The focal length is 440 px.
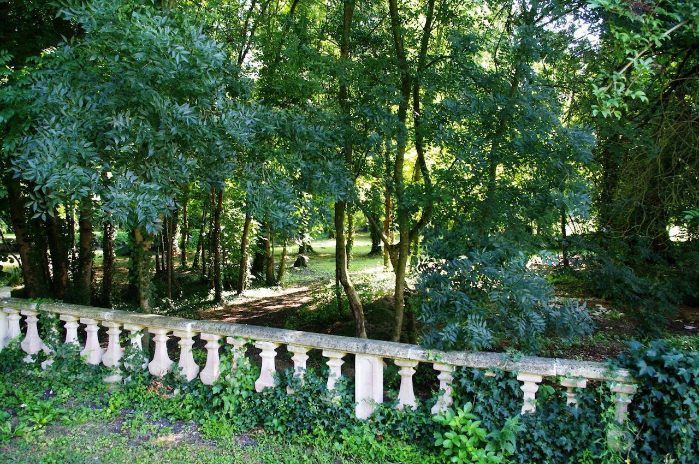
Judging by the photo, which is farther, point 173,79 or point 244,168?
point 244,168

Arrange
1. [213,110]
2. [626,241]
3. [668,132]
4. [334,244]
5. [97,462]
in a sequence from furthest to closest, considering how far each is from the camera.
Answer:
[334,244] → [626,241] → [668,132] → [213,110] → [97,462]

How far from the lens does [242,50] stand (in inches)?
327

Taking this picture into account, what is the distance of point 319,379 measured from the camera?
393 centimetres

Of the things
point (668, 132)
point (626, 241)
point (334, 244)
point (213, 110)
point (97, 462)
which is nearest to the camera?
point (97, 462)

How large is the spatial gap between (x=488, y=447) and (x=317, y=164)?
3.33 metres

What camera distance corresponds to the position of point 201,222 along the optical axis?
14.8 metres

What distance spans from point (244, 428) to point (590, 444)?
2.80m

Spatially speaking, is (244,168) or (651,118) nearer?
(244,168)

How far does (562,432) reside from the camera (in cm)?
325

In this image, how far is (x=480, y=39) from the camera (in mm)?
5449

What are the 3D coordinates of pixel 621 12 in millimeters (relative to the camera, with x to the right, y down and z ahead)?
(2119, -1710, 3451)

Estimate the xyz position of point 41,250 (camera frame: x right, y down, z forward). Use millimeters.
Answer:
(-5928, 363, 8523)

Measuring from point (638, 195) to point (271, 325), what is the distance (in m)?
7.02

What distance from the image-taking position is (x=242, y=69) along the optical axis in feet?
17.7

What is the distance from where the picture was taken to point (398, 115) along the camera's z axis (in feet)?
20.2

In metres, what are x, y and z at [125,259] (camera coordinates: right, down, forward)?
(-10.35, 1.27, 20.42)

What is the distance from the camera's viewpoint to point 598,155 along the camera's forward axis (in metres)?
6.64

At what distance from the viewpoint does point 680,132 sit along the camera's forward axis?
5.65m

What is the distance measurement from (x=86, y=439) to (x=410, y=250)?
6.57 metres

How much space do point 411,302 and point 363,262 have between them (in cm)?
1533

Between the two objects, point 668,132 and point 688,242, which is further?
point 688,242

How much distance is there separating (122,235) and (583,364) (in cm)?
1743
